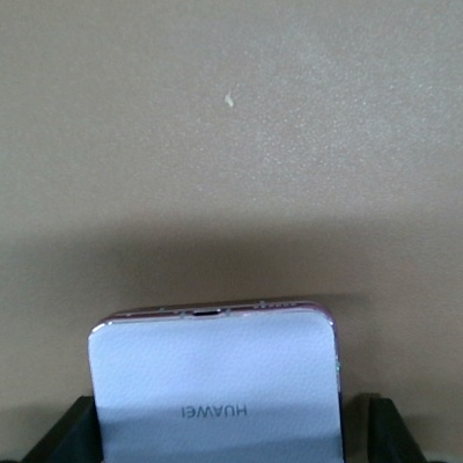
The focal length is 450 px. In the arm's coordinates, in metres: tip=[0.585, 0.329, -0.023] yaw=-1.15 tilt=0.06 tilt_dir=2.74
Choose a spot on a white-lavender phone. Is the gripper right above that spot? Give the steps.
White-lavender phone: at (217, 396)
Going straight down, the gripper lands at: (237, 408)
Offset right in the picture ≈ -0.001 m
Offset up in the picture ≈ 0.021 m
Picture right, in the arm's axes = (cos(yaw), sin(yaw)) = (cos(-1.15), sin(-1.15)) = (0.408, -0.913)
Picture up, in the arm's axes = (-sin(yaw), cos(yaw)) = (0.913, 0.408)
Move = offset right × picture right + offset up × picture up = -0.001 × (0.408, -0.913) + 0.021 × (0.913, 0.408) = (0.019, 0.009) m
Target = tip + move = (0.585, 0.329) + (0.019, 0.009) = (0.604, 0.338) m
Length of the move = √(0.019² + 0.009²) = 0.021 m
Lined up (within 0.02 m)? 0.021 ≥ 0.02, so no
